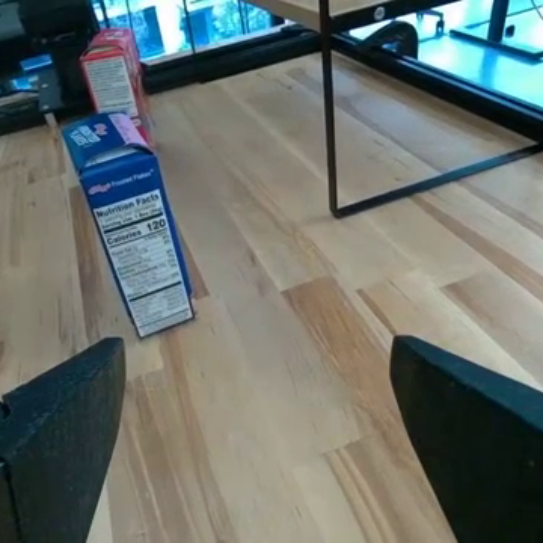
The correct sideways move for the gripper to avoid the blue box at <112, 156> is to the right.
To line up with the gripper, the red box at <109, 59> should be shifted sideways, as seen in the image, to the right.
Judged by distance to the camera, the red box at <109, 59> versus the blue box at <112, 156> is farther.
The red box at <109, 59> is the target; the vertical direction the blue box at <112, 156> needs to travel in the image is up.
